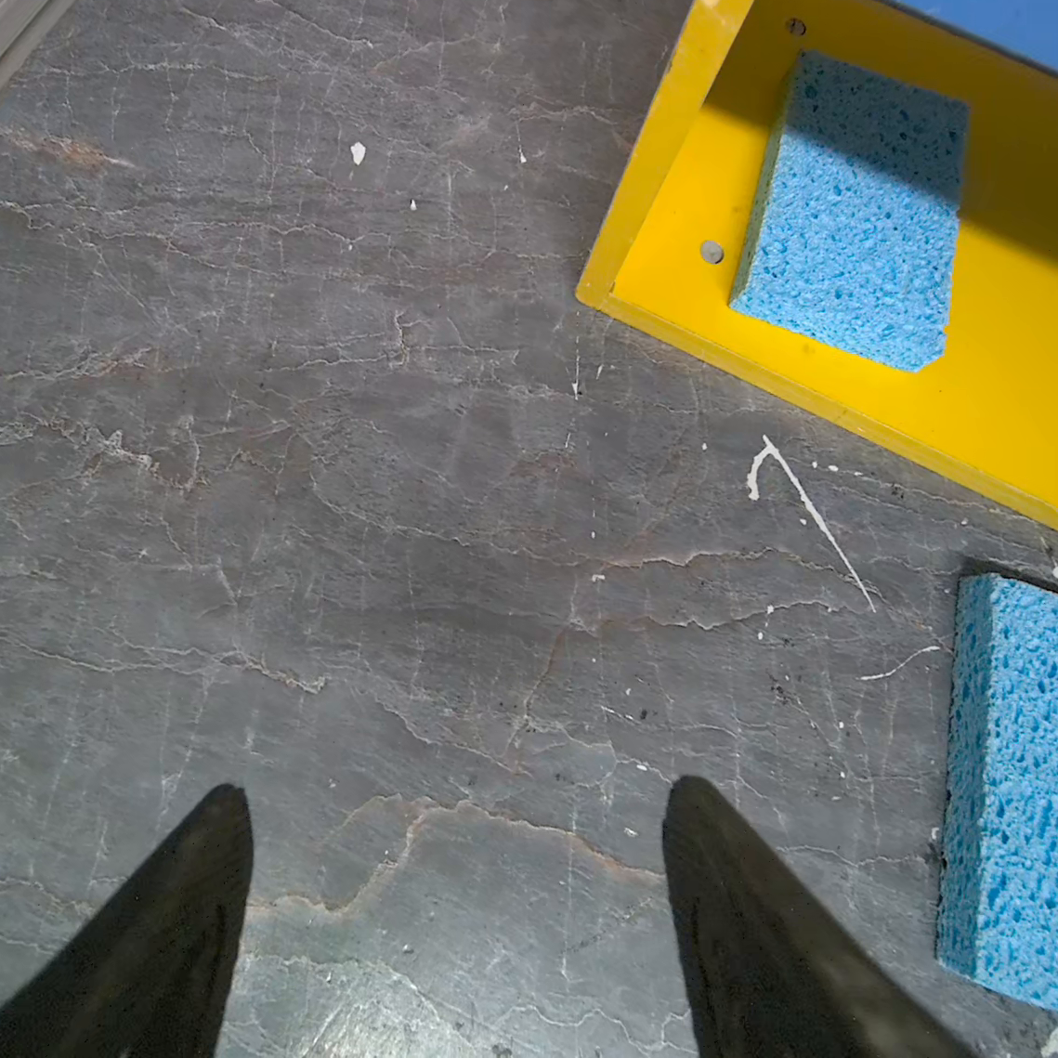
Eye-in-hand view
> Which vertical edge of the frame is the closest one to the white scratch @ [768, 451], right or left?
Right.
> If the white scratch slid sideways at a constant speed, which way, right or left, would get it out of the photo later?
Left.
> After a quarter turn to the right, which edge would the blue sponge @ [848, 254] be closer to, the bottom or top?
Bottom.
